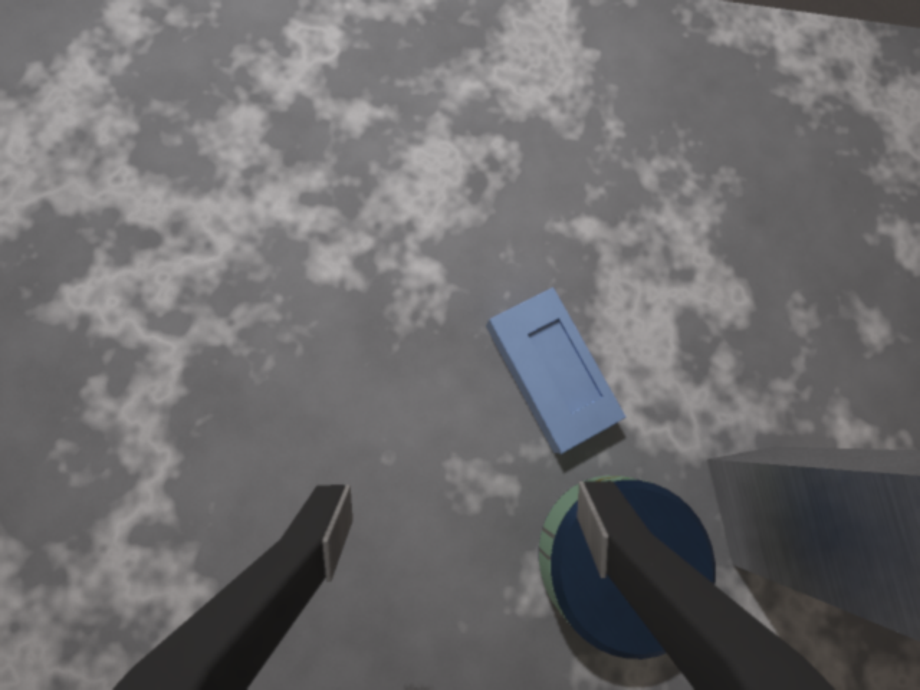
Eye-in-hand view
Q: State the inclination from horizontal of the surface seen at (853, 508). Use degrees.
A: 90 degrees
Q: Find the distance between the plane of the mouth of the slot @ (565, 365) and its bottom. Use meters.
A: 0.004 m
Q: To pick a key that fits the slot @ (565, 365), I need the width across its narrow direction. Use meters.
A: 0.021 m
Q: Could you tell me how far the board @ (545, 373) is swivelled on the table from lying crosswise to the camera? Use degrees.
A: 62 degrees
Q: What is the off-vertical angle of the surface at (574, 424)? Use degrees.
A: 90 degrees
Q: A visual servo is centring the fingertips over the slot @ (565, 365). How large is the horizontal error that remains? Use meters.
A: 0.088 m
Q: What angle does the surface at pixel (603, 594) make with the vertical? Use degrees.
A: 90 degrees
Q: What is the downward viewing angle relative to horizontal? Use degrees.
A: 79 degrees
